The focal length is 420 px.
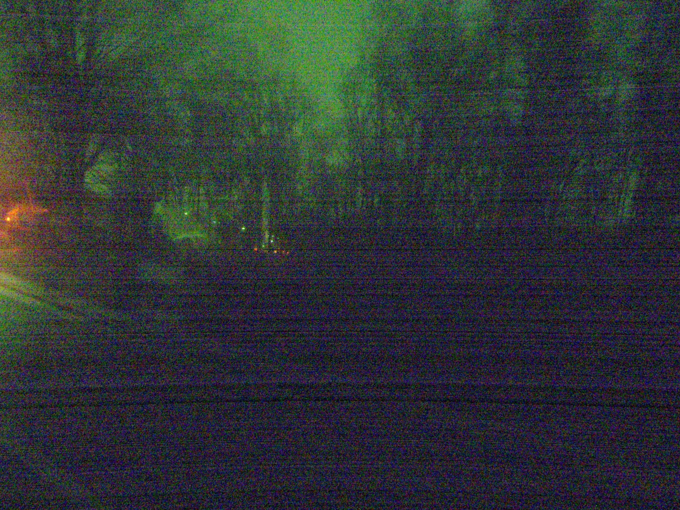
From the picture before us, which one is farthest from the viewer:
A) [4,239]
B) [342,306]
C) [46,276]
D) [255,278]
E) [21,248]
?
[4,239]

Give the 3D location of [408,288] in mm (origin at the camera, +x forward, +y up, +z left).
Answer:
(6290, -493, -1031)

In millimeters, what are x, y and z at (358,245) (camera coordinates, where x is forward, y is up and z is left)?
(7055, 163, -307)

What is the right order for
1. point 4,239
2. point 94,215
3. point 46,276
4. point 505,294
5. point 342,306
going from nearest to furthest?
1. point 342,306
2. point 505,294
3. point 46,276
4. point 94,215
5. point 4,239

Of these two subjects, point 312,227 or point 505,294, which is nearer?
point 312,227

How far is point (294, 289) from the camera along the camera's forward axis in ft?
25.6

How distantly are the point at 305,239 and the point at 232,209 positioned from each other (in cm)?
207

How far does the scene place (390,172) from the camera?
296 inches

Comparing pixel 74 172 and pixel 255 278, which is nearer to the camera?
pixel 255 278

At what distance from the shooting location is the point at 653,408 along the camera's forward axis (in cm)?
1212

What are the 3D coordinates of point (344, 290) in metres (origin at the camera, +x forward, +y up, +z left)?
(7.05, -0.57, -0.08)

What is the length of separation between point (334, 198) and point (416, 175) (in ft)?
5.00

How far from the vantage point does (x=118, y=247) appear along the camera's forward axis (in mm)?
15590

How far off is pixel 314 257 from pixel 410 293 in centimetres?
177

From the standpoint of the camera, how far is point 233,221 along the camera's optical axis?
931cm

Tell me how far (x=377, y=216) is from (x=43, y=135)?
24.0 metres

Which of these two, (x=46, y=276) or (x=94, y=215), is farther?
(x=94, y=215)

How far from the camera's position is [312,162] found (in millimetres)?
9260

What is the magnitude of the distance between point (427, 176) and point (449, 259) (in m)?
1.57

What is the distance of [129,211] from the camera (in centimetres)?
2627

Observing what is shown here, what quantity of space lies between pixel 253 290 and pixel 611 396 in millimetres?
11978

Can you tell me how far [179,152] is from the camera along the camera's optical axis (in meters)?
12.8

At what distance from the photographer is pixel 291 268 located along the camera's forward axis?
24.6 ft
